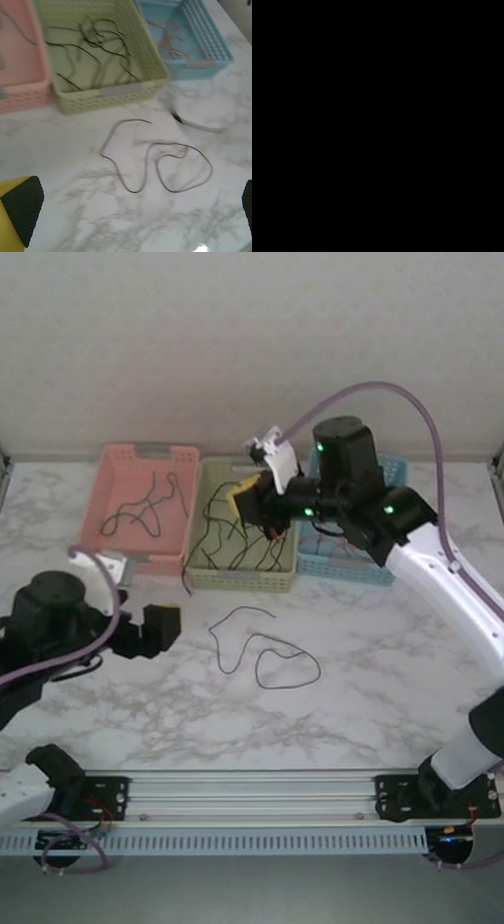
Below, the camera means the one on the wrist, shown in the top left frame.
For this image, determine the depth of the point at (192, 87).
approximately 0.512m
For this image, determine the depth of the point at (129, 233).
approximately 0.332m
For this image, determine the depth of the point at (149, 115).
approximately 0.441m
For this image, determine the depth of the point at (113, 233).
approximately 0.326m
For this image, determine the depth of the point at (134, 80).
approximately 0.468m
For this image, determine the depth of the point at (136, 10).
approximately 0.455m
